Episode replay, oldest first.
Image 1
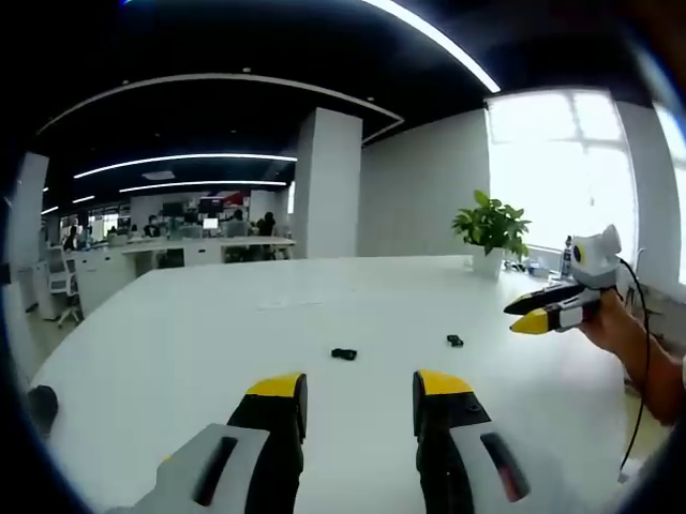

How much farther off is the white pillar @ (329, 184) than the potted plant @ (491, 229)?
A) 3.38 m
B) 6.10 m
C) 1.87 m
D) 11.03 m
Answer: C
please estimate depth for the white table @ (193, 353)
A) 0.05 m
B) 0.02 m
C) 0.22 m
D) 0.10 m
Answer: C
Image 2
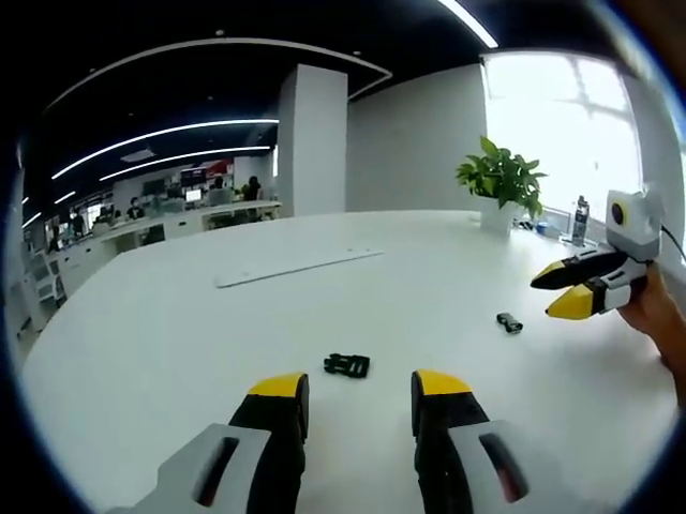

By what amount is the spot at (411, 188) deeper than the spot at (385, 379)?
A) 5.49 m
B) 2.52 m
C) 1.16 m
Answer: B
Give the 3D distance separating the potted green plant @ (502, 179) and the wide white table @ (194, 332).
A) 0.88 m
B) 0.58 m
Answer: A
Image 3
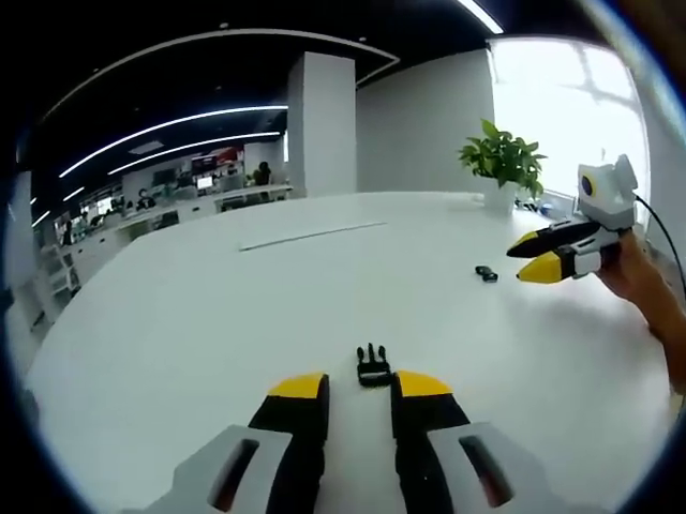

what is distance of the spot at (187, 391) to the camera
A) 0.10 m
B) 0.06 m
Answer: A
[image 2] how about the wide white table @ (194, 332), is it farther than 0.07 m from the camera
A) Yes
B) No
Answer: A
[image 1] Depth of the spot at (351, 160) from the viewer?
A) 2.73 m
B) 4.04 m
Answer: A
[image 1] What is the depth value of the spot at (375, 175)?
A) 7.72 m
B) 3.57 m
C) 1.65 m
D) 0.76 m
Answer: B
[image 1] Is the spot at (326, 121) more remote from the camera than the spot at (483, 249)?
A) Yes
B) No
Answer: A
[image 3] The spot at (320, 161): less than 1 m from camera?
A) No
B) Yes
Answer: A
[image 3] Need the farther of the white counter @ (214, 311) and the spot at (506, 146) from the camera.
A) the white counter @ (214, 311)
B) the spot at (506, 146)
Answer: B
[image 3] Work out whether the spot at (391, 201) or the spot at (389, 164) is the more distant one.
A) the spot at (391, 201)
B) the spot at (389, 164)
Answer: B
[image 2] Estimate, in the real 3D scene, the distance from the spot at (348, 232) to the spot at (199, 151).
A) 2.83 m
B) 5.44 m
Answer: B
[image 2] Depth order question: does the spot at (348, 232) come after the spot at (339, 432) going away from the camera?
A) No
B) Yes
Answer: B
